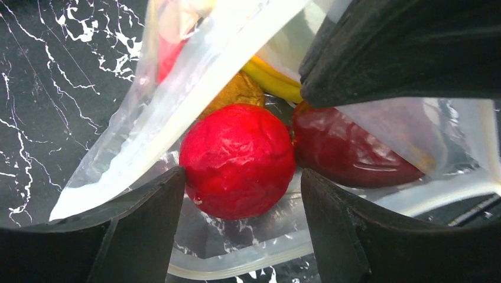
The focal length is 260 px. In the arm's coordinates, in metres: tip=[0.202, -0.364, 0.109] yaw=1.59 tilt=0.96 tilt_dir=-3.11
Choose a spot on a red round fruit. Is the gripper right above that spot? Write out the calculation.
Red round fruit: pixel (237, 161)
Going straight down, the gripper lands at: (241, 174)
Error right in the image ≈ -0.003 m
Error up in the image ≈ 0.007 m
Image right, in the arm's axes = (cos(yaw), sin(yaw)) = (cos(1.59), sin(1.59)) = (-0.019, 1.000)
Image up, in the arm's axes = (-sin(yaw), cos(yaw)) = (-1.000, -0.019)
Move = error right × image right + error up × image up = -0.003 × (-0.019, 1.000) + 0.007 × (-1.000, -0.019) = (-0.007, -0.003) m
New position = tip + move = (0.202, -0.364) + (-0.007, -0.003) = (0.195, -0.367) m
Length of the move = √((-0.007)² + (-0.003)²) = 0.008 m
Lined up (within 0.02 m)? 0.008 < 0.02, so yes
